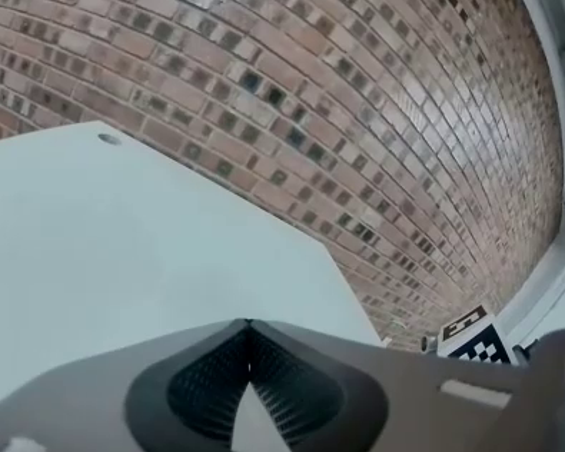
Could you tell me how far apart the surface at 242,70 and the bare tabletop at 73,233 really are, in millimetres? 514 millimetres
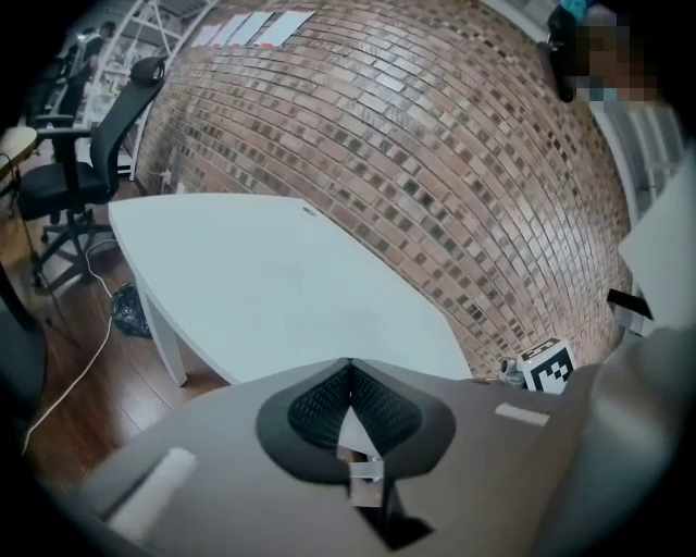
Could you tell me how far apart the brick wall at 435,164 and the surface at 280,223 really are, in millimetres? 569 millimetres
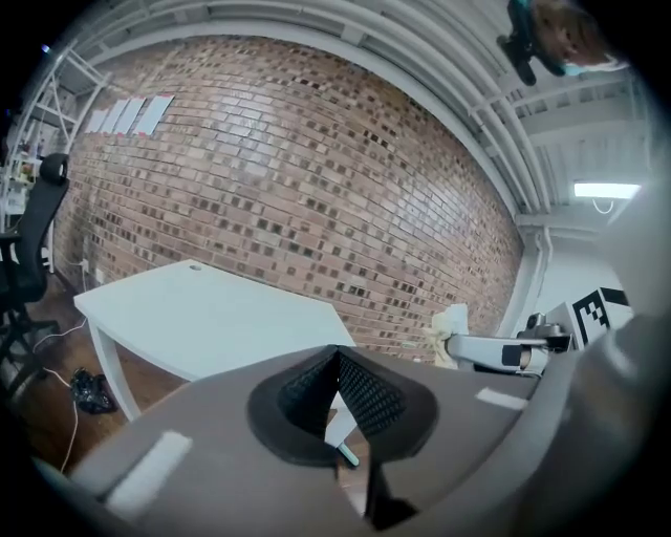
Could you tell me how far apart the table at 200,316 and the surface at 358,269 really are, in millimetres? 757 millimetres
